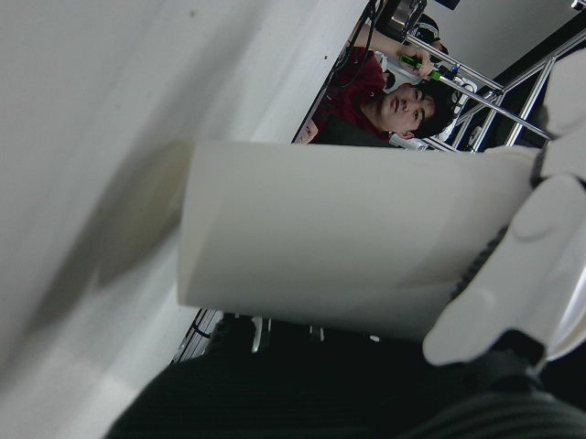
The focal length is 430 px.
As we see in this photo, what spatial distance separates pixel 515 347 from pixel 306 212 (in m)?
0.059

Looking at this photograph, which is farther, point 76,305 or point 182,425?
point 76,305

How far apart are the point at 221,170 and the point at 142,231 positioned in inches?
1.69

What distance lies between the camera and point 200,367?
0.093m

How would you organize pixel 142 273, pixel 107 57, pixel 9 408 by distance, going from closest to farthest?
1. pixel 107 57
2. pixel 9 408
3. pixel 142 273

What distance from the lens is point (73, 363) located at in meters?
0.145

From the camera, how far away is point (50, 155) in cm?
7.4

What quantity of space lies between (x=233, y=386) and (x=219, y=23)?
3.58 inches

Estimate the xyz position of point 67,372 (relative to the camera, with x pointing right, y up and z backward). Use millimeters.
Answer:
(-77, -51, -143)

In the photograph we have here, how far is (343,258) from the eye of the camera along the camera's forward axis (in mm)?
112

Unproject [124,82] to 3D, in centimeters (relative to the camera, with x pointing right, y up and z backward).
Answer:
(-3.4, 2.8, -8.5)

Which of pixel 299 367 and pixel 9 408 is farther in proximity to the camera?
pixel 9 408

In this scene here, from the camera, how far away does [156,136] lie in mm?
112

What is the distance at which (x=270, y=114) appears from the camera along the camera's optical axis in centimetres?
25.9

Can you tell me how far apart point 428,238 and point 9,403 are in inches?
4.62

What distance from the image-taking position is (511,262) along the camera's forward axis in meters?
0.077

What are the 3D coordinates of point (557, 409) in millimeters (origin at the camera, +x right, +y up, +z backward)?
(43, -30, -69)

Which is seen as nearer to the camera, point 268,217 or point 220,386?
point 220,386

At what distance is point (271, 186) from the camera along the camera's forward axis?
4.61 inches

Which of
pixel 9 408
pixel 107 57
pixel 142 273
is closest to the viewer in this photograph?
pixel 107 57

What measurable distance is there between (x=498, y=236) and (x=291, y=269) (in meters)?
0.051

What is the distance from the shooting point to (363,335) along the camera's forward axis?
116 mm

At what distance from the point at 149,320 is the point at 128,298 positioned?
0.066m
